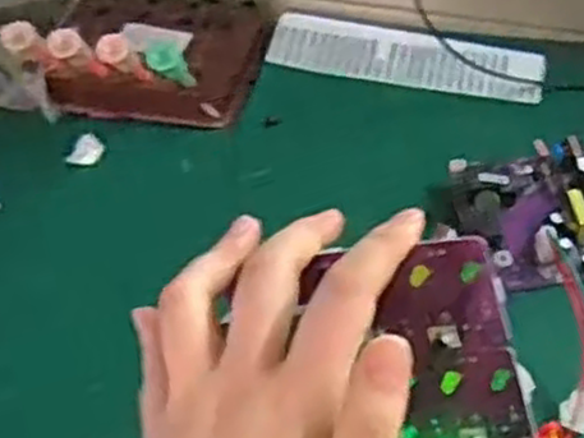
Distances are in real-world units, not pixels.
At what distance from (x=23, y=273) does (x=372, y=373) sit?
1.155ft

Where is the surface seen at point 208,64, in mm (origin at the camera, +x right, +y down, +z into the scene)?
(-57, -112, 684)

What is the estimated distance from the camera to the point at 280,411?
1.042 feet

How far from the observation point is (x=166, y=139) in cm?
66.7

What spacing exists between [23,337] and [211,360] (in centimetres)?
26.2

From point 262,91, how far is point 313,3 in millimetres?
95

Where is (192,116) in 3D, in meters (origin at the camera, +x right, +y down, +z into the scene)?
(-0.066, -0.072, 0.662)

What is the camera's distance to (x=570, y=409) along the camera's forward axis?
0.490 meters

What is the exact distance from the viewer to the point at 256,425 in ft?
1.045

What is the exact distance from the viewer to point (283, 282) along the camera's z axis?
0.345 m

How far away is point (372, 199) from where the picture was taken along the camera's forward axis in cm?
61.9

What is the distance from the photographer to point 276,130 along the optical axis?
0.668 meters

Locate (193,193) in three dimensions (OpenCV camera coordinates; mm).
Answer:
(-61, -18, 635)

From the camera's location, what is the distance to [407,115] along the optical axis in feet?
2.191

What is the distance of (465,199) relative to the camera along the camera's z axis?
1.929 feet

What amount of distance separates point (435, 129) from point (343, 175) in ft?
0.259
